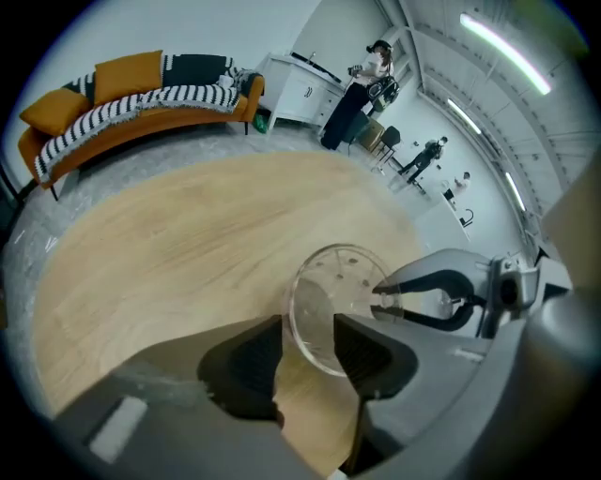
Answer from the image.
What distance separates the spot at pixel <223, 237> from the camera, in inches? 6.3 in from the camera.
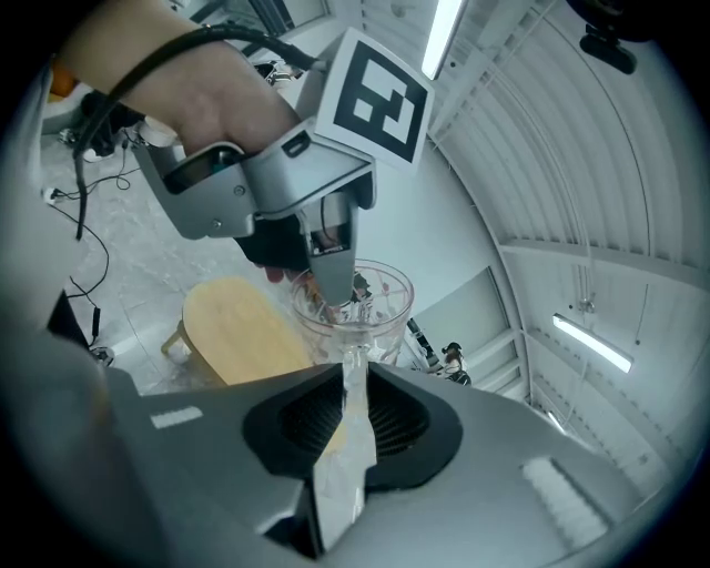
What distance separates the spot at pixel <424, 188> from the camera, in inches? 81.8 in from the camera.
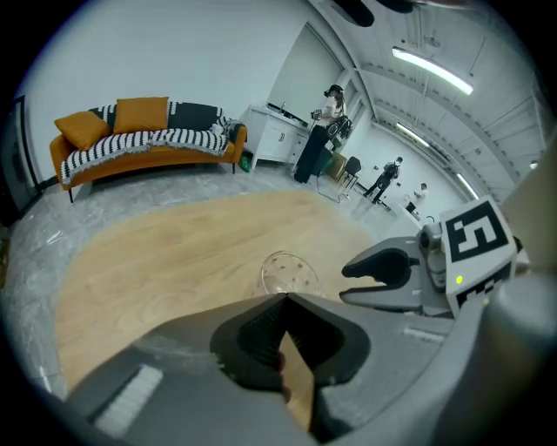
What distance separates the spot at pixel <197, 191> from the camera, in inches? 38.7 in from the camera.
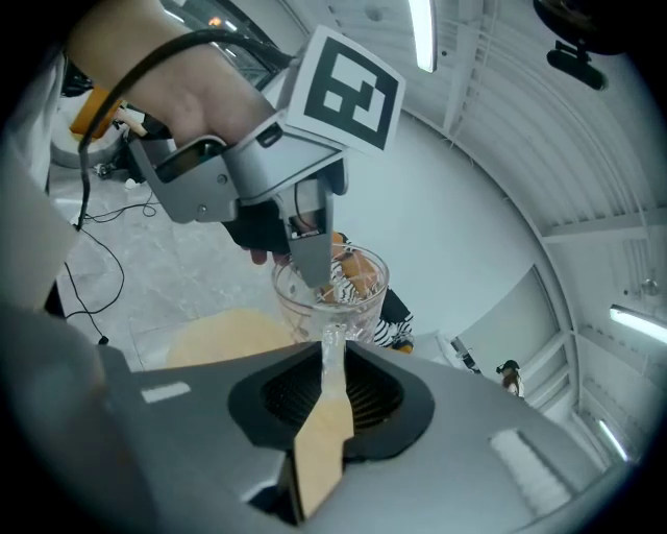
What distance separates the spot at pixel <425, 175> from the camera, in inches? 68.3 in from the camera.
